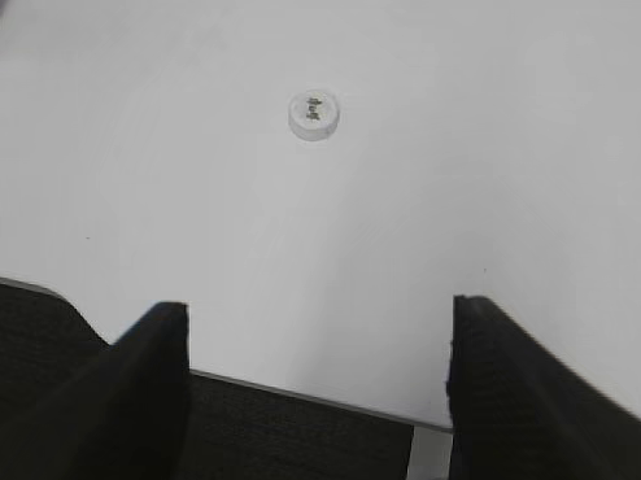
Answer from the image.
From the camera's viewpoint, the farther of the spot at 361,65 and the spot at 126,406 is the spot at 361,65.
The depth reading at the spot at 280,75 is 40.3 cm.
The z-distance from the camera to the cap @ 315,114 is 38.5 cm.
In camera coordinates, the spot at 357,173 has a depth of 37.9 cm.
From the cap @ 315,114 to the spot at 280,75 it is 4.1 cm.
